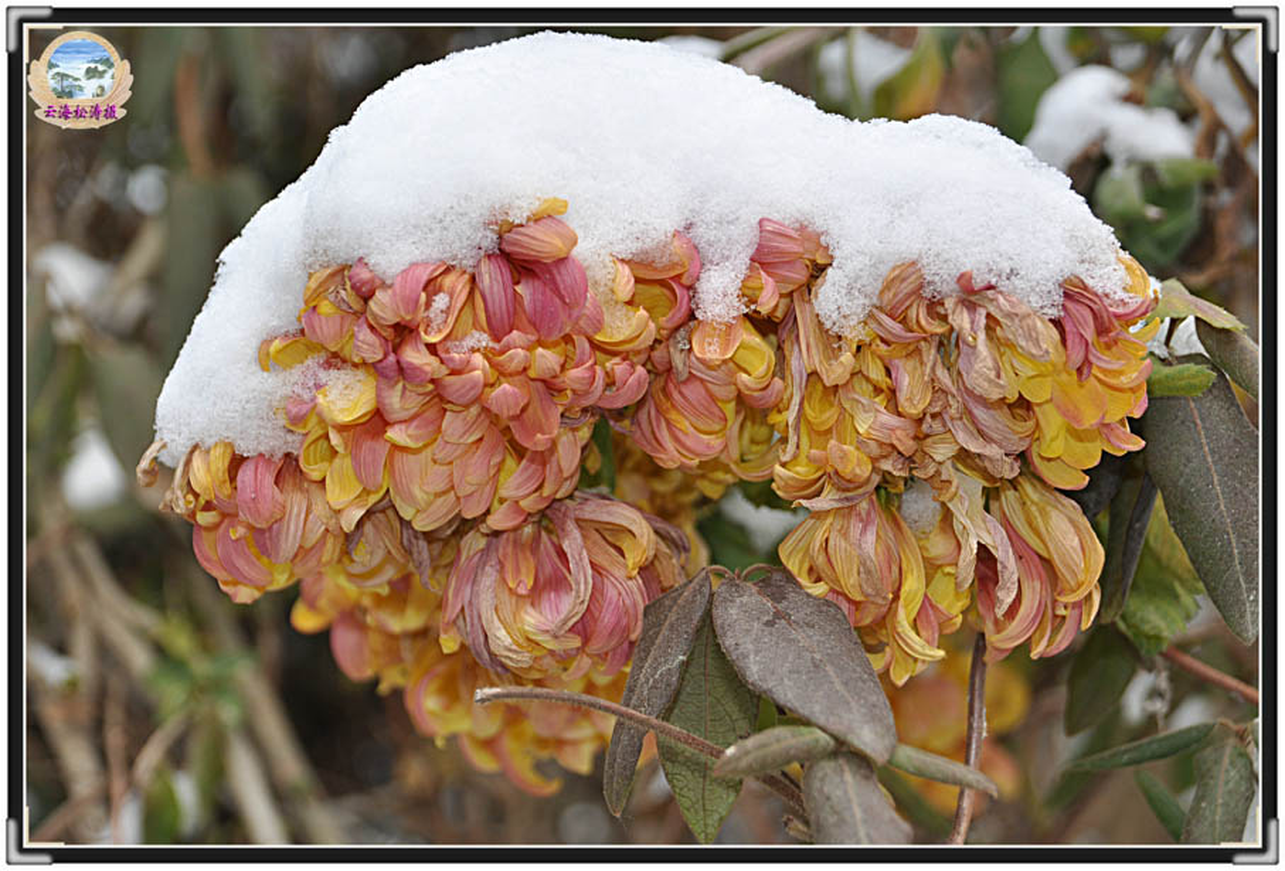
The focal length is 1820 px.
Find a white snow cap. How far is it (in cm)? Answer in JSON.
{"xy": [624, 203], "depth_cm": 37.4}
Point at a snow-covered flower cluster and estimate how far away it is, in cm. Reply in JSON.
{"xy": [682, 398], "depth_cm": 37.9}
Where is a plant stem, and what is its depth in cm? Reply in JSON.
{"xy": [641, 721], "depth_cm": 36.4}
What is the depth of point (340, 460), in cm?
38.0
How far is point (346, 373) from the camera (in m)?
0.376
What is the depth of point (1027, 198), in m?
0.375
